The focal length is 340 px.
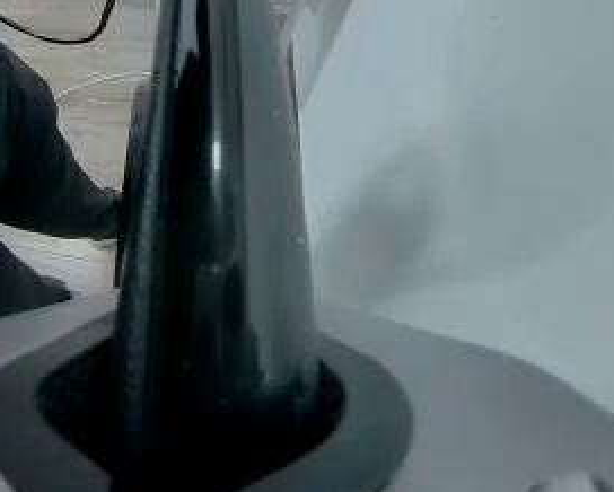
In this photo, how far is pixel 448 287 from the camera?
0.492 m

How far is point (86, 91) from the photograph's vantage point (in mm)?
1052

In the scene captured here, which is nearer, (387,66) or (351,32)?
(387,66)

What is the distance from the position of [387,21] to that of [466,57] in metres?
0.260

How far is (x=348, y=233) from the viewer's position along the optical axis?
81.4 cm

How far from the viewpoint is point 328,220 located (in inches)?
37.16

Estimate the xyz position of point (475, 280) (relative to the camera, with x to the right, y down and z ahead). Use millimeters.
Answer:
(205, 50, 441)

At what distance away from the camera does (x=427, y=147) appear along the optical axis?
0.523 m

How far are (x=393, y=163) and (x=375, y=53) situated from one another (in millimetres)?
243

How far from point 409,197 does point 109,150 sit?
39.41 inches

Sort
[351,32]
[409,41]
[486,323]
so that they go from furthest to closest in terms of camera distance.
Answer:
[351,32] > [409,41] > [486,323]

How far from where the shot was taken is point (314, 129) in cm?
105.7

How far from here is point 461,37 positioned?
41.0 centimetres

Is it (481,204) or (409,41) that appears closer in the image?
(481,204)

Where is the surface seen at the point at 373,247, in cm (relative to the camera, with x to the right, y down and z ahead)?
(12.9, 0.4, 70.4)

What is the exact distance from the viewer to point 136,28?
1.168 m

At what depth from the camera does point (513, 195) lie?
1.233ft

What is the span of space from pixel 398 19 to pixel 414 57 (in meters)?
0.101

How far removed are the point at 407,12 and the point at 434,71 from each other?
0.479 feet

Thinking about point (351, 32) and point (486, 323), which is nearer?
point (486, 323)

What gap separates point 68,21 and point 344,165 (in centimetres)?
149.7

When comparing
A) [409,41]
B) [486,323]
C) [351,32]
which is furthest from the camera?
[351,32]

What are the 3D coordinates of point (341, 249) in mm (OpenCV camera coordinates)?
(82, 9, 853)
